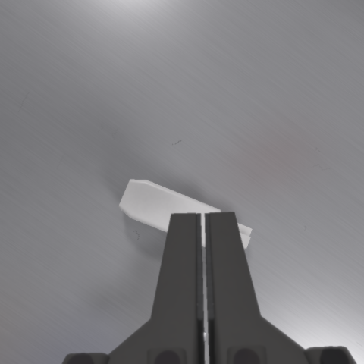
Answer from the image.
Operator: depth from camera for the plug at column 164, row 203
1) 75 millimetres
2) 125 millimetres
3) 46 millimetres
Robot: 2
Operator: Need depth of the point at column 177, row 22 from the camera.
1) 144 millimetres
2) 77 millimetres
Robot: 1
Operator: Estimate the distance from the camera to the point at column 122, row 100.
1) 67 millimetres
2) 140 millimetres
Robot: 2
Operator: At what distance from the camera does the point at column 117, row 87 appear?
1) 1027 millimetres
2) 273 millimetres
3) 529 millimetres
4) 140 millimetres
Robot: 4
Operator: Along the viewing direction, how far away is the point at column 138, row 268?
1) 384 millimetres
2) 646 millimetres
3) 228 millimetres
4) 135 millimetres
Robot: 4
